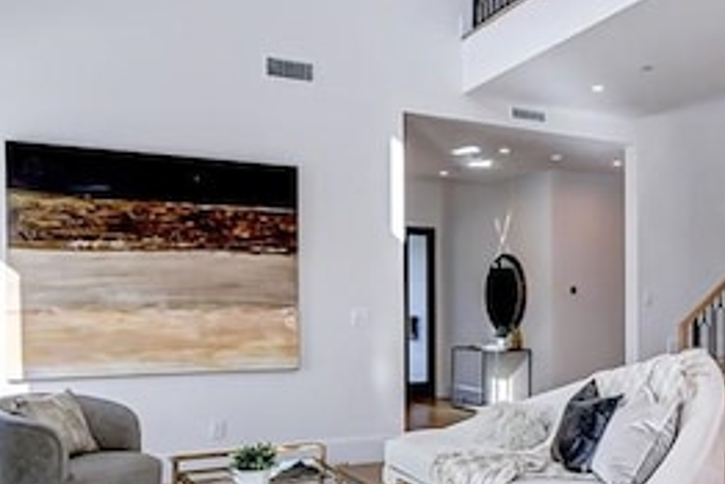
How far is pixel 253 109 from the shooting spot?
6.47 m

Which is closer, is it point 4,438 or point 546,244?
point 4,438

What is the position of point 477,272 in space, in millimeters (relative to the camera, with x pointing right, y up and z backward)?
(1470, -385, -10475)

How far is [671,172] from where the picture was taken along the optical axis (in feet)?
25.4

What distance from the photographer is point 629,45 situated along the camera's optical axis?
5.54 metres

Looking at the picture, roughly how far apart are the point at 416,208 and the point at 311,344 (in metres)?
4.77

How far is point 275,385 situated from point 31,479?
2.44 metres

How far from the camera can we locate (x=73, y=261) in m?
5.91

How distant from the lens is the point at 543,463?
12.7 feet

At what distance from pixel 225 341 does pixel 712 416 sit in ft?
12.5

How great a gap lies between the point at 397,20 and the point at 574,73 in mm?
1481

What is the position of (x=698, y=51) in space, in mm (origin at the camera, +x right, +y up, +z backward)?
(2309, 1324, -5545)

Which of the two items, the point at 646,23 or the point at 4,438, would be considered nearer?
the point at 4,438

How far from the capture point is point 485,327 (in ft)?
33.4

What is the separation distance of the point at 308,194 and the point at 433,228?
4.73 meters

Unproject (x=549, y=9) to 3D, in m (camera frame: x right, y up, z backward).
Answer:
(1.30, 1.58, -5.75)

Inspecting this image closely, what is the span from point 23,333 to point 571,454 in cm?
363

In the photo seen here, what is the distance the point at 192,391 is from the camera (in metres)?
6.11

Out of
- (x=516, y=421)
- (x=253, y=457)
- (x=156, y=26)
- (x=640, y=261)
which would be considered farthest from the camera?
(x=640, y=261)

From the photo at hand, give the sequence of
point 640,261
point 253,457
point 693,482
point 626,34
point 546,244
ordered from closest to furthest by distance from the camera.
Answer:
point 693,482
point 253,457
point 626,34
point 640,261
point 546,244

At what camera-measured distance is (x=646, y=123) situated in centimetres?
763

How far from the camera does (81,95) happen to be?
6.10 metres

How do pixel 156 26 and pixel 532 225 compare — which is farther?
pixel 532 225
